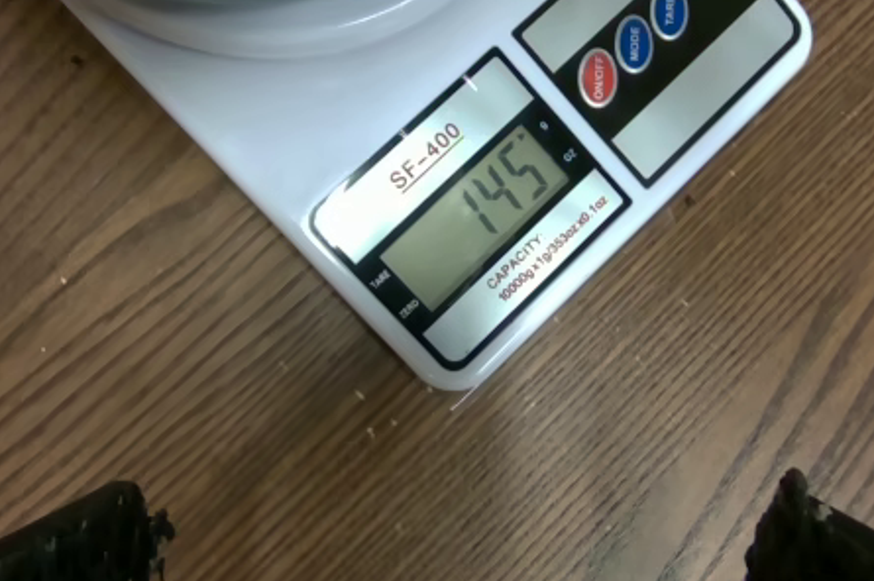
(1) Work out how far the gripper fingertips are from the scale at column 348, row 118. In meters, please.
Solution: roughly 0.107 m
